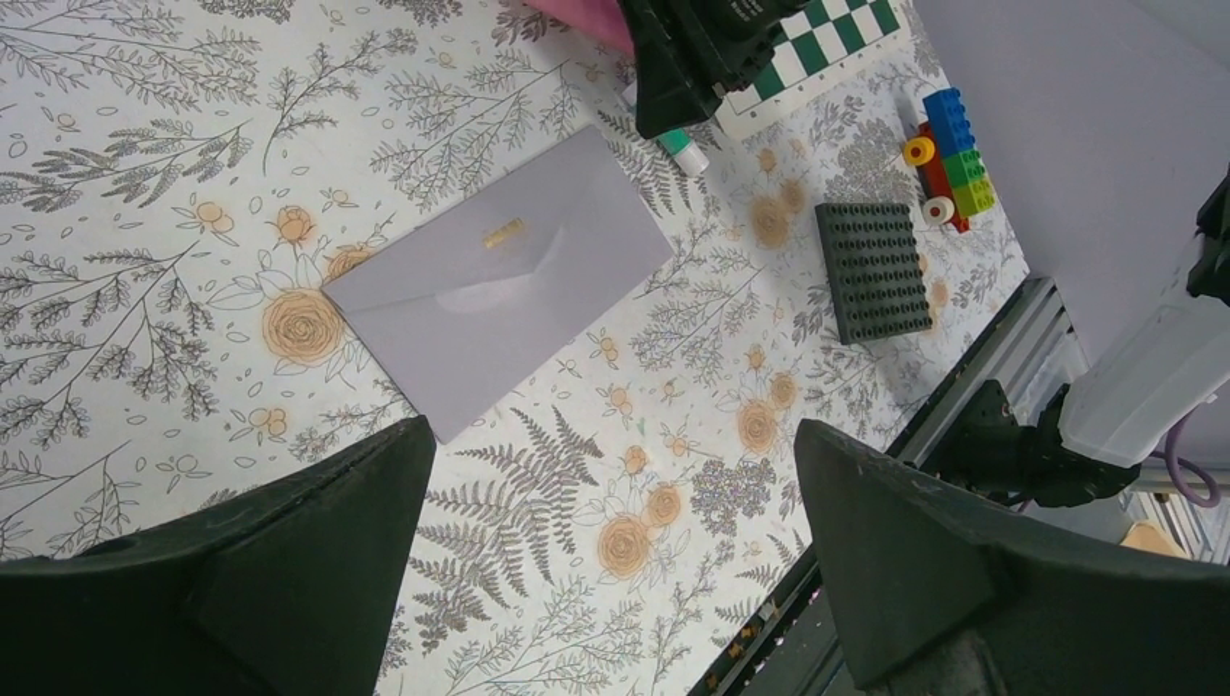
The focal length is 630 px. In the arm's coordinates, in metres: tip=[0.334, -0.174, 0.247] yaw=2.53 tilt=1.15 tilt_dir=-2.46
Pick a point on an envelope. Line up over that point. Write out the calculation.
Envelope: pixel (467, 303)
Spot straight below the gripper: (396, 459)
Offset right in the picture ~ 0.034 m
Offset up in the picture ~ 0.093 m
Picture right, in the arm's axes = (cos(yaw), sin(yaw)) = (cos(2.53), sin(2.53)) = (-0.819, 0.574)
Picture up, in the arm's axes = (-sin(yaw), cos(yaw)) = (-0.574, -0.819)
Move = offset right * picture right + offset up * picture up = 0.034 * (-0.819, 0.574) + 0.093 * (-0.574, -0.819) = (-0.081, -0.057) m
New position = tip + move = (0.334, -0.174) + (-0.081, -0.057) = (0.253, -0.231) m
Length of the move = sqrt((-0.081)**2 + (-0.057)**2) = 0.099 m
Already lined up (within 0.02 m)? 0.099 >= 0.02, so no
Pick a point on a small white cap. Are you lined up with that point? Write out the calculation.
Small white cap: pixel (694, 163)
Spot straight below the gripper: (396, 459)
Offset right in the picture ~ 0.196 m
Offset up in the picture ~ 0.223 m
Picture right, in the arm's axes = (cos(yaw), sin(yaw)) = (cos(2.53), sin(2.53)) = (-0.819, 0.574)
Picture up, in the arm's axes = (-sin(yaw), cos(yaw)) = (-0.574, -0.819)
Move = offset right * picture right + offset up * picture up = 0.196 * (-0.819, 0.574) + 0.223 * (-0.574, -0.819) = (-0.289, -0.070) m
New position = tip + move = (0.334, -0.174) + (-0.289, -0.070) = (0.045, -0.244) m
Length of the move = sqrt((-0.289)**2 + (-0.070)**2) = 0.297 m
Lined up (within 0.02 m)? 0.297 >= 0.02, so no
